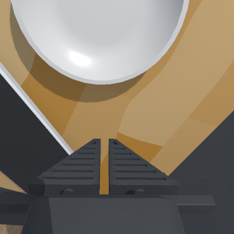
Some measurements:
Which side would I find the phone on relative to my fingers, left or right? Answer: left
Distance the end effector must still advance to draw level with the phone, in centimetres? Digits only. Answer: 2.8
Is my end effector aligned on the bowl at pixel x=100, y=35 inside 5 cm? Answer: no
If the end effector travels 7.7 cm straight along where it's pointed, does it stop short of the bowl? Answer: no
